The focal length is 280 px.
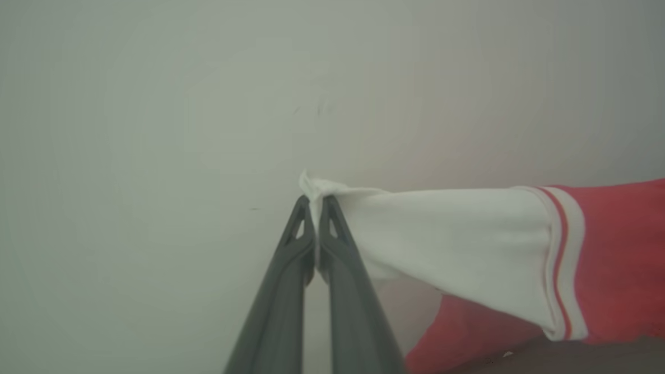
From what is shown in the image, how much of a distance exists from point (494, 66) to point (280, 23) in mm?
228

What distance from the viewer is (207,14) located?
0.246 meters

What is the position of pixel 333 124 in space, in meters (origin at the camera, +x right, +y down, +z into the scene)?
(0.000, -0.067, 0.289)

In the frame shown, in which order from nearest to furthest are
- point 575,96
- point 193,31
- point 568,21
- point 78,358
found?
1. point 193,31
2. point 568,21
3. point 575,96
4. point 78,358

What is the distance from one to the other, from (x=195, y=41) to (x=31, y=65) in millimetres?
166

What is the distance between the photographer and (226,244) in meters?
0.319

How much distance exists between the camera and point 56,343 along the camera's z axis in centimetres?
34.3

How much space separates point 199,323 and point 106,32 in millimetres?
360

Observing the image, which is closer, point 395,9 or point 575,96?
point 395,9

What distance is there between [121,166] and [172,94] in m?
0.096

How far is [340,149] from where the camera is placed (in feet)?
0.980

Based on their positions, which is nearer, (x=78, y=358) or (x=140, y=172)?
(x=140, y=172)

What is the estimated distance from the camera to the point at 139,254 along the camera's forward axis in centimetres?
31.1

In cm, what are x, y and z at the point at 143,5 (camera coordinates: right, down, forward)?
(-17.7, -17.0, 23.8)

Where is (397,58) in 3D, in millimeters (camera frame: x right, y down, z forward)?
(66, -132, 277)

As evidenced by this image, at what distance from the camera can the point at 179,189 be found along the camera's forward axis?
0.960ft

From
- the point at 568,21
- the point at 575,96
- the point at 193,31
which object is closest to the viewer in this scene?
the point at 193,31

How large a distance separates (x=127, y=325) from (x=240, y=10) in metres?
0.413

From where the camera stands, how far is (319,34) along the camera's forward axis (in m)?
0.263

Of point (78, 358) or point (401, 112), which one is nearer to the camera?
point (401, 112)

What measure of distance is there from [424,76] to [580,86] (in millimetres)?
193

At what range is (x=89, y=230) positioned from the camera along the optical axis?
296 mm

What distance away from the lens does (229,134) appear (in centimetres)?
28.1
